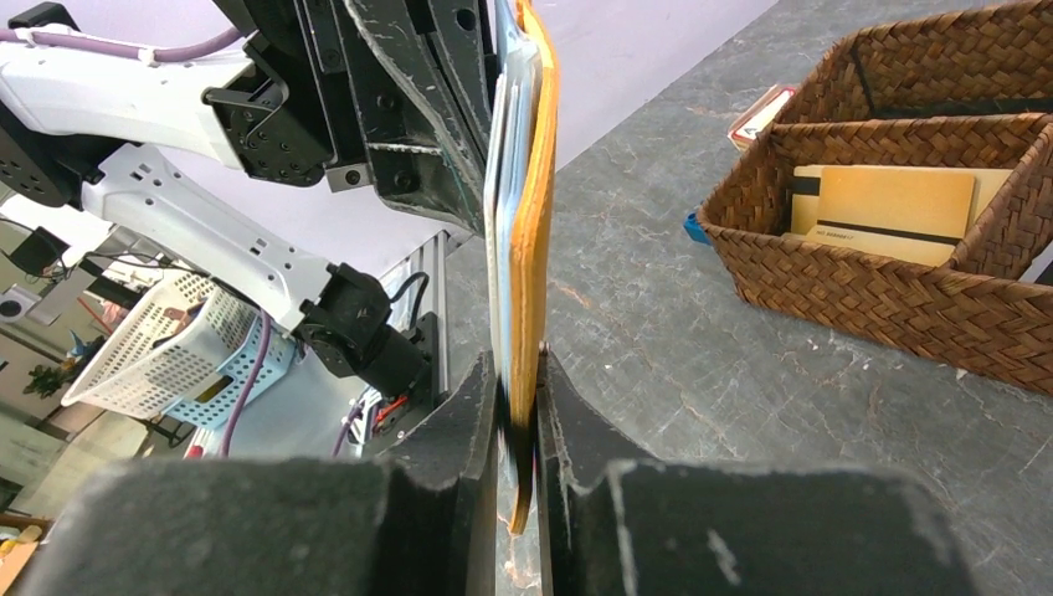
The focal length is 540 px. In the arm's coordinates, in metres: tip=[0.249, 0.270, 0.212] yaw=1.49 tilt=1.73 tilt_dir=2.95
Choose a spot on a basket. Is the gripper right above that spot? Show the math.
Basket: pixel (966, 319)
Where the gripper would land: below the image
Offset right in the image ≈ 0.134 m
Offset up in the image ≈ 0.070 m
Image right, in the arm's axes = (cos(yaw), sin(yaw)) = (cos(1.49), sin(1.49)) = (0.081, 0.997)
Image up, in the arm's axes = (-sin(yaw), cos(yaw)) = (-0.997, 0.081)
Move = offset right × image right + offset up × image up = 0.134 × (0.081, 0.997) + 0.070 × (-0.997, 0.081) = (-0.059, 0.139) m
Goal = tip + move = (0.249, 0.270) + (-0.059, 0.139) = (0.190, 0.409) m
Distance to move = √((-0.059)² + 0.139²) = 0.151 m
Lined up (within 0.02 m)? 0.151 ≥ 0.02, so no
